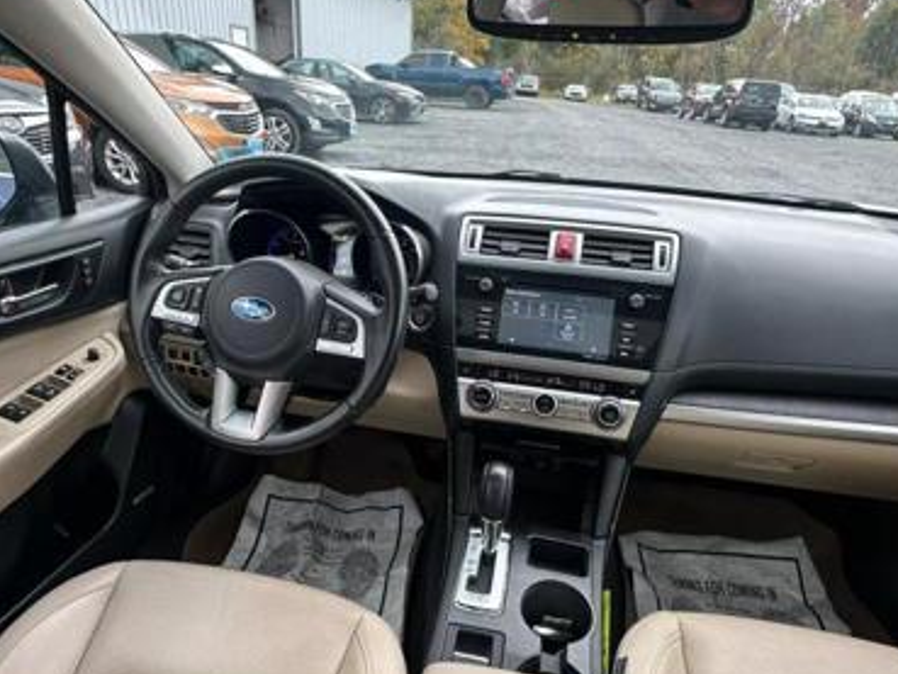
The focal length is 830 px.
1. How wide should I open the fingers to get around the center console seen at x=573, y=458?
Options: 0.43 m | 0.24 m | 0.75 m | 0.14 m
0.24 m
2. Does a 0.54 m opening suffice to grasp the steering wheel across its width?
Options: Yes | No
Yes
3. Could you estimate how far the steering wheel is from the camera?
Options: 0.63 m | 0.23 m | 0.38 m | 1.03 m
1.03 m
